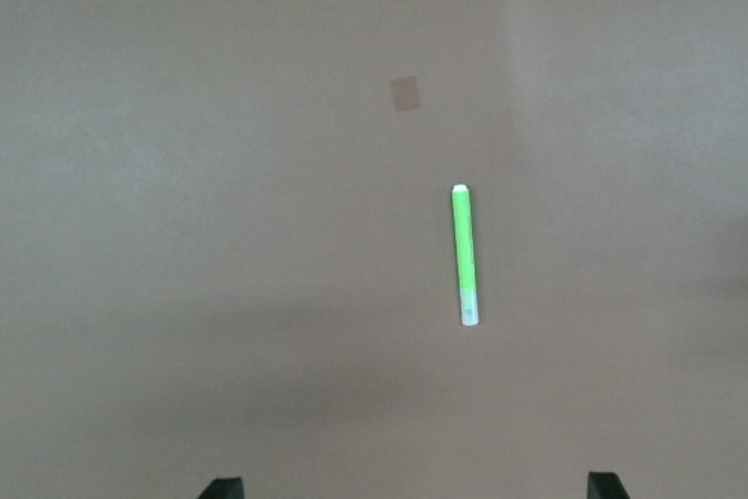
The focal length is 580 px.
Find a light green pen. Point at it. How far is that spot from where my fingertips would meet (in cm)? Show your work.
Where the fingertips would meet: at (419, 485), depth ≈ 16.4 cm
Light green pen: at (459, 193), depth ≈ 53.6 cm
Ahead = object depth − fingertip depth = 53.6 − 16.4 = 37.2 cm
Right of the fingertips ≈ 1.4 cm
Down from the fingertips ≈ -13.0 cm
Total distance = √(ahead² + right² + down²) = √(37.2² + 1.4² + (-13.0)²) = 39.4 cm
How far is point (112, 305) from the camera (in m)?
0.573
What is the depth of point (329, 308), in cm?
56.4
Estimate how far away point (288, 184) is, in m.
0.551
